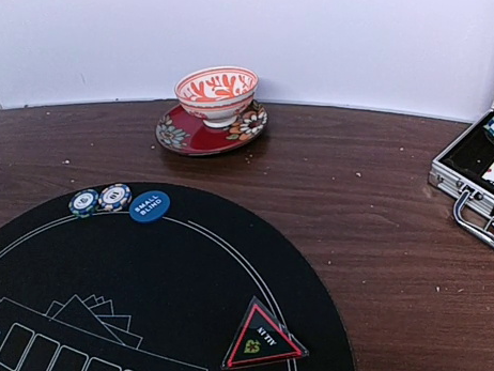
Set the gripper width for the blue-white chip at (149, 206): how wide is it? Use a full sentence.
The estimated width of the blue-white chip at (149, 206) is 5 cm.
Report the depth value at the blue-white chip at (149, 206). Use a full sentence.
Looking through the camera, the blue-white chip at (149, 206) is about 38 cm away.
